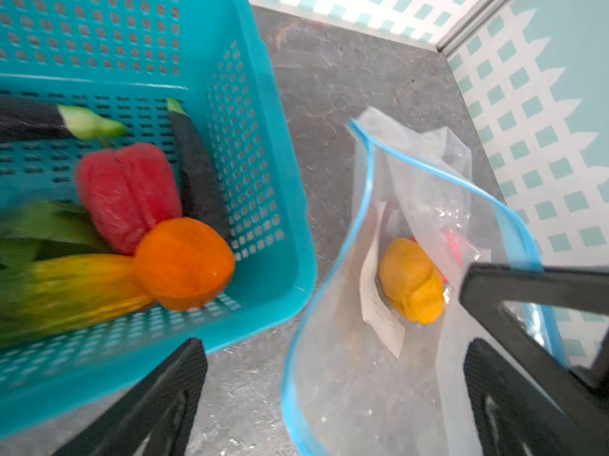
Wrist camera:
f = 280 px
**To get the teal basket @ (109, 32) over to the long dark eggplant @ (201, 197), would it have to go right or left in the image?**
right

**Answer down or up: on screen, which way is the teal basket @ (109, 32) from the long dark eggplant @ (201, 197)?**
up

**Estimate from the photo: is the red pepper @ (125, 181) within 4in of the gripper's fingertips in a straight line? Reply YES or NO.**
NO

**fingertips past the long dark eggplant @ (201, 197) after moving the gripper 3in forward? Reply YES or NO.**
NO

